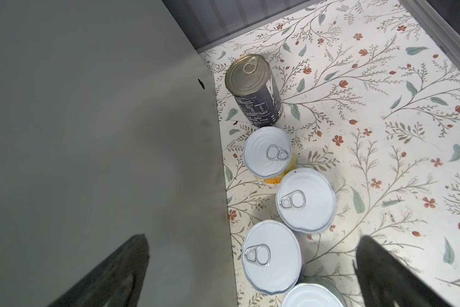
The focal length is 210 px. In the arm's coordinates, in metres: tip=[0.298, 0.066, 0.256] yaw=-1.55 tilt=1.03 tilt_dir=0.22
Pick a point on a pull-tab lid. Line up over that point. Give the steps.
Pull-tab lid: at (305, 198)
Where the gripper would land: (300, 255)
Error right in the image ≈ 0.014 m
Error up in the image ≈ 0.059 m
Image right, in the arm's axes = (cos(yaw), sin(yaw)) = (cos(-1.55), sin(-1.55)) = (0.021, -1.000)
Image up, in the arm's axes = (-sin(yaw), cos(yaw)) = (1.000, 0.021)
Move = error right · image right + error up · image up = 0.014 · (0.021, -1.000) + 0.059 · (1.000, 0.021) = (0.059, -0.013) m
Goal = tip + move = (0.298, 0.066) + (0.059, -0.013) = (0.357, 0.053) m
Distance to move = √(0.059² + (-0.013)²) = 0.060 m
Lined up to begin with (within 0.02 m)? 0.060 ≥ 0.02, so no
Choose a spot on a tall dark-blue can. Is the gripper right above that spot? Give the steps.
Tall dark-blue can: at (251, 85)
Where the gripper would land: (300, 255)
Error right in the image ≈ -0.042 m
Error up in the image ≈ 0.208 m
Image right, in the arm's axes = (cos(yaw), sin(yaw)) = (cos(-1.55), sin(-1.55)) = (0.021, -1.000)
Image up, in the arm's axes = (-sin(yaw), cos(yaw)) = (1.000, 0.021)
Move = error right · image right + error up · image up = -0.042 · (0.021, -1.000) + 0.208 · (1.000, 0.021) = (0.207, 0.046) m
Goal = tip + move = (0.298, 0.066) + (0.207, 0.046) = (0.505, 0.112) m
Distance to move = √(0.207² + 0.046²) = 0.212 m
Lined up (within 0.02 m)? 0.212 ≥ 0.02, so no
